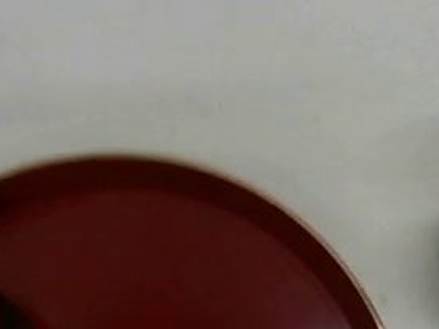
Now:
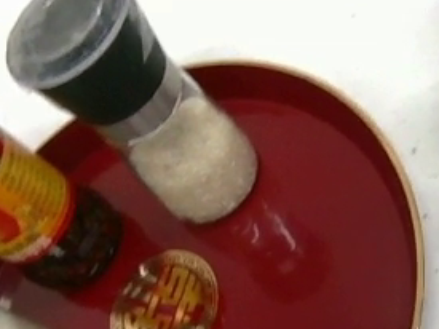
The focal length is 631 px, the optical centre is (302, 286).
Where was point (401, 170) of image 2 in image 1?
out of view
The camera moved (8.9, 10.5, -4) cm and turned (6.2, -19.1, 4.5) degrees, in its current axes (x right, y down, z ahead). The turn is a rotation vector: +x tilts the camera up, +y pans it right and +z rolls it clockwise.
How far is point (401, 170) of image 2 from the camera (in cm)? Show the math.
Same point in image 1: out of view, so can't triangulate
Depth ≈ 29.9 cm
